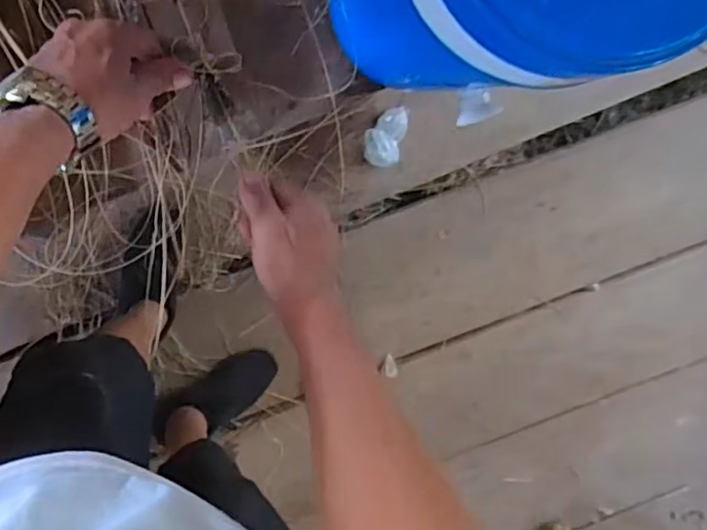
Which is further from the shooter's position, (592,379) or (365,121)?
(592,379)

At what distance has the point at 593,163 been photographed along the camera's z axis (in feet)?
4.42

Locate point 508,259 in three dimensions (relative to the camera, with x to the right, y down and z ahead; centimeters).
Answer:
(30.0, -1.1, 133.9)

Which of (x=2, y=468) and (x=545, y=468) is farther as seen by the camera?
(x=545, y=468)

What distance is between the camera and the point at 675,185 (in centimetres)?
142.7

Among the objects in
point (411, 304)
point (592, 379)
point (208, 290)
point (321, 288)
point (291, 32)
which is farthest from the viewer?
point (592, 379)

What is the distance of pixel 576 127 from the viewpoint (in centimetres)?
144.4

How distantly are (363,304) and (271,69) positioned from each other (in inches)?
33.60

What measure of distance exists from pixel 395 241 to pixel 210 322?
1.324 ft

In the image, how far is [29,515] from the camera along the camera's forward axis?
1.216ft

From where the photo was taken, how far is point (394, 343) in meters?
1.34

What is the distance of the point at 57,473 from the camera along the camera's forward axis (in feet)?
1.42

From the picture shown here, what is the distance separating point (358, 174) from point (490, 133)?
0.27 m

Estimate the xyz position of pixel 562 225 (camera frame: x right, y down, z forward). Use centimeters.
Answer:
(41.2, -8.0, 137.1)

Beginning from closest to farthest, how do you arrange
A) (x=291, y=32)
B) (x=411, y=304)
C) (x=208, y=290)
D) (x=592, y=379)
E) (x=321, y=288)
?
(x=321, y=288) < (x=291, y=32) < (x=208, y=290) < (x=411, y=304) < (x=592, y=379)

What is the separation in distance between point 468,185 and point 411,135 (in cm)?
18.7

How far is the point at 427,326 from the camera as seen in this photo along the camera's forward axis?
133.1 centimetres

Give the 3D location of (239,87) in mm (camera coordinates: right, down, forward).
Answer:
(-89, -137, 483)

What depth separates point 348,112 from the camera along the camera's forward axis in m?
1.22

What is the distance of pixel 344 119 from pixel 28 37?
80.4cm

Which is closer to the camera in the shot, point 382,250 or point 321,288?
point 321,288

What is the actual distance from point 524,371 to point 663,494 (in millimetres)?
459

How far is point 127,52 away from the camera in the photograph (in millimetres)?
426
